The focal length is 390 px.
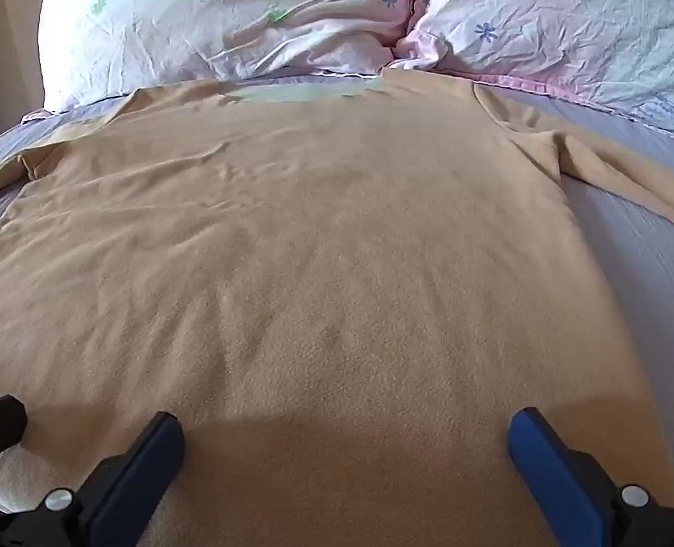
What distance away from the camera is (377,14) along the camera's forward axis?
381 mm

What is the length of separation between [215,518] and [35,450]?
76mm

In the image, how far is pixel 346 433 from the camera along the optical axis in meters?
0.106

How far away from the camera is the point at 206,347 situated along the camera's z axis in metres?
0.131

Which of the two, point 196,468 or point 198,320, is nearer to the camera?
point 196,468

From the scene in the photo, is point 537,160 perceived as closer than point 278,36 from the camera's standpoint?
Yes

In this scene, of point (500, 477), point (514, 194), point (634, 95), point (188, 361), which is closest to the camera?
point (500, 477)

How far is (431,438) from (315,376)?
1.64 inches

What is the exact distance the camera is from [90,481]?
66 millimetres

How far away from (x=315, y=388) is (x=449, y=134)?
21.8cm

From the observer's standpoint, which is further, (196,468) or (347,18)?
(347,18)

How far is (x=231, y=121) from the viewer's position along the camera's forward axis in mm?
298

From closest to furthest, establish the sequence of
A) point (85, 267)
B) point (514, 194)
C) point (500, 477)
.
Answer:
point (500, 477) → point (85, 267) → point (514, 194)

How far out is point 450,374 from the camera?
11.9 centimetres

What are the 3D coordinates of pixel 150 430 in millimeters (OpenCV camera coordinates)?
(-50, 41, 90)

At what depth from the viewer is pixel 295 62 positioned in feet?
1.307

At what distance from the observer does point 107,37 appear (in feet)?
1.174

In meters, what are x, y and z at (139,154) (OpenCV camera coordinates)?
(-0.150, -0.093, 0.261)

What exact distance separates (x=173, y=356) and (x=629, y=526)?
14.2cm

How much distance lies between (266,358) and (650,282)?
0.196 m

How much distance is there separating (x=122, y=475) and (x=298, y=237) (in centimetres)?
12.6

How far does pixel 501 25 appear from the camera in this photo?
0.349m

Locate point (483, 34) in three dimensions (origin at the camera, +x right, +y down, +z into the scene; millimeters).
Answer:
(163, -278, 364)
